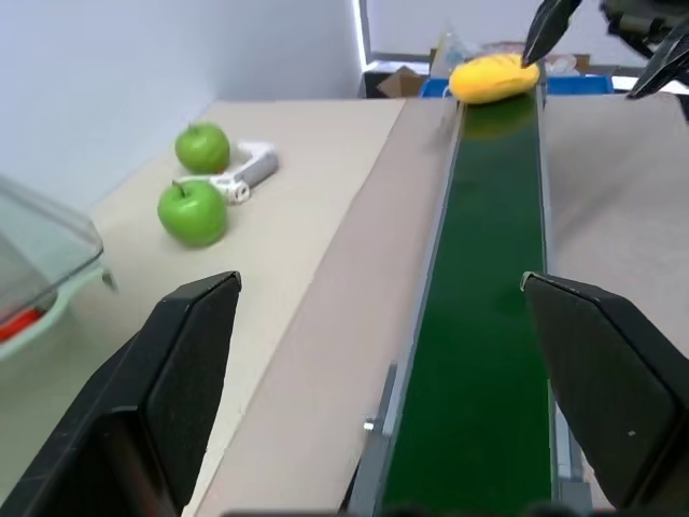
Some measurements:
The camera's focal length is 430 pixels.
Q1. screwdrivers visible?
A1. No

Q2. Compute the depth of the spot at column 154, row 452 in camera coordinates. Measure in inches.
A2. 2.4 inches

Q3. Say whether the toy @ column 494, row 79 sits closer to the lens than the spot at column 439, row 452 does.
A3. No

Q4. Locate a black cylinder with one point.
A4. Black cylinder not visible

